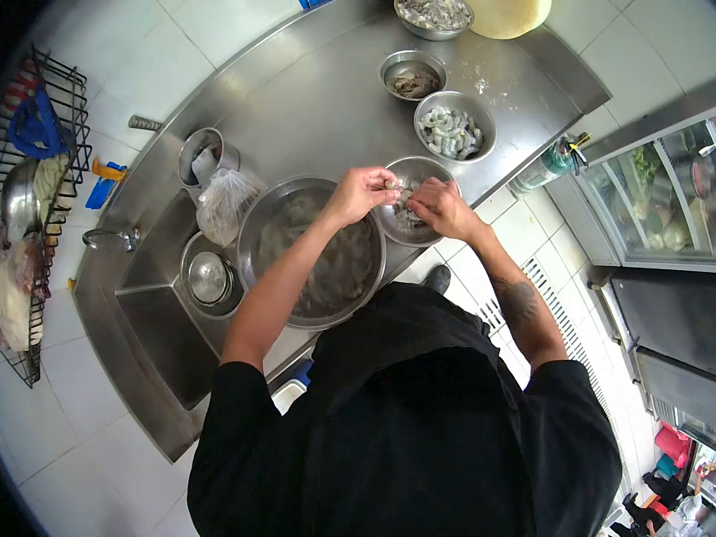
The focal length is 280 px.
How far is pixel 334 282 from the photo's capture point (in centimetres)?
58.9

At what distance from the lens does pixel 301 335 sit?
661 mm

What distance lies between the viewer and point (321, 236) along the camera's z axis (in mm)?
406

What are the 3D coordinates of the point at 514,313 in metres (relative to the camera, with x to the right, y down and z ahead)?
(0.247, 0.071, 0.388)

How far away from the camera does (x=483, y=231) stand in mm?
412

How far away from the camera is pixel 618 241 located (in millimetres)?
994

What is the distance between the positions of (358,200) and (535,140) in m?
0.572

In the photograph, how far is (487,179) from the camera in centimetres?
61.7

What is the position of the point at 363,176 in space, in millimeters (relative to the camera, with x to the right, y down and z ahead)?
(7, -140, 408)

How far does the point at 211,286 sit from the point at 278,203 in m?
0.559

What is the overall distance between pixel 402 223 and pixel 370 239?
0.095 metres

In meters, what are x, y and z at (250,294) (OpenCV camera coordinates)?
(-0.156, 0.037, 0.378)

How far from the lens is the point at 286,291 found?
0.394m

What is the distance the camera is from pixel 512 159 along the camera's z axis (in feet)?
1.967

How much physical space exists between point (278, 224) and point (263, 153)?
1.044ft

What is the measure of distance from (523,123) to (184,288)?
4.267ft

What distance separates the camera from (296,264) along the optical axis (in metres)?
0.403
